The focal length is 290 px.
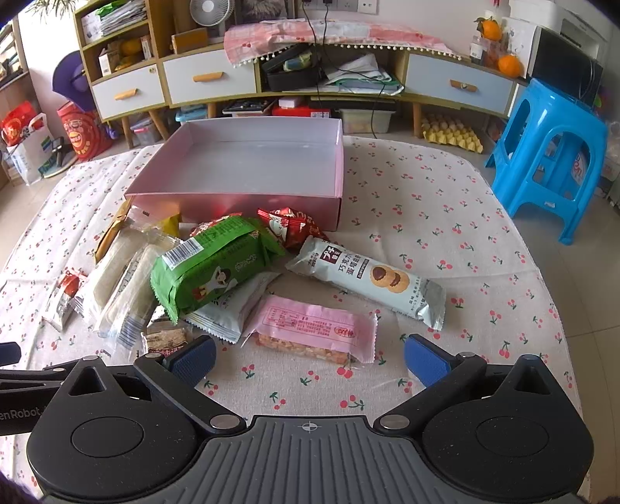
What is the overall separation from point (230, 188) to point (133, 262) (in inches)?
6.40

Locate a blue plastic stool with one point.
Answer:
[550,155]

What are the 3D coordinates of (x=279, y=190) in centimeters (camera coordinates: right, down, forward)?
(-3.9, -9.4, 34.6)

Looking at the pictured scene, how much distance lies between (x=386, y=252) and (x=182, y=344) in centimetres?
21.0

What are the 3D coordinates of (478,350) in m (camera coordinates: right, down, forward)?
(0.148, 0.073, 0.217)

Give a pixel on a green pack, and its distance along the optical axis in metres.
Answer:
(209, 268), 0.209 metres

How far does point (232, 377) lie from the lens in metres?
0.209

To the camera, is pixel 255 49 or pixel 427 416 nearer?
pixel 427 416

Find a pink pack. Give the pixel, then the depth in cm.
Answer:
[314,328], 20.9 cm

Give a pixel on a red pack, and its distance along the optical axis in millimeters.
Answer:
(291, 225), 256 millimeters

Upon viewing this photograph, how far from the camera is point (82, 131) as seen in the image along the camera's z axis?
0.998 m

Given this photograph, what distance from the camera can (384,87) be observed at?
0.862 meters

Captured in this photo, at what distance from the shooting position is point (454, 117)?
3.770 ft

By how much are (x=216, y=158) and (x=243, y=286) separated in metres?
0.250

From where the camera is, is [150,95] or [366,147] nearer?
[366,147]

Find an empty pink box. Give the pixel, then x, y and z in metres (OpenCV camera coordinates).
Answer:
(256, 155), at (-0.080, -0.164, 0.398)

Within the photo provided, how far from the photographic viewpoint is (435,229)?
30.9 centimetres

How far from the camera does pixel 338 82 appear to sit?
2.912 ft

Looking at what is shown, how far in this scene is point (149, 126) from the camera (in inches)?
41.21

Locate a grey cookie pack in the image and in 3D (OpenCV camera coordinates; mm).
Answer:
(368,277), at (48, 9, 237)

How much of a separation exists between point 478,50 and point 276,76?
0.788m

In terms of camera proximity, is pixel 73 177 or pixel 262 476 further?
pixel 73 177

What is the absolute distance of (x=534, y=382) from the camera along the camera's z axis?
65 mm
